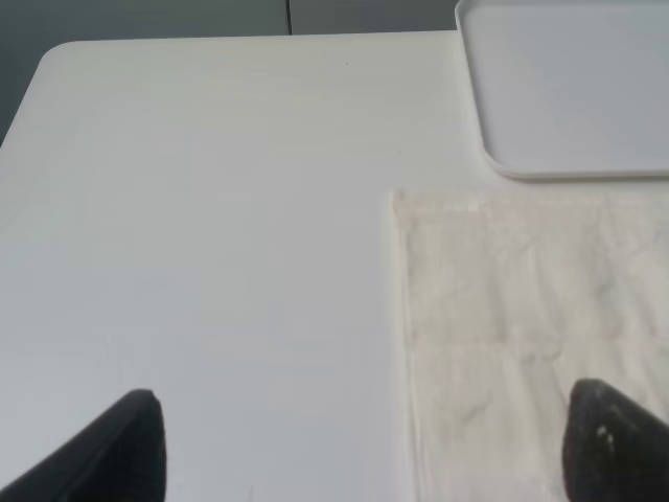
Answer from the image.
What distance is the point at column 448, row 132 from the camera at?
0.562 m.
what is distance of the point at column 136, row 206 to the camera
0.508 m.
whether the cream towel at column 523, row 335 is farther from the viewer than the point at column 91, row 159
(Y/N)
N.
In the actual world, the point at column 136, row 206 is how far from the cream towel at column 523, row 335?
0.309 m.
What's the straight distance from the point at column 448, row 132 over to the point at column 91, row 159?
0.308 m.
Check if the point at column 315, row 410 is closer to camera than the point at column 230, row 259. (Y/N)
Y.
Depth of the point at column 576, row 255 from the viewer?
0.472 m.
How much distance separates the camera from the point at column 67, row 366?
0.418 m.
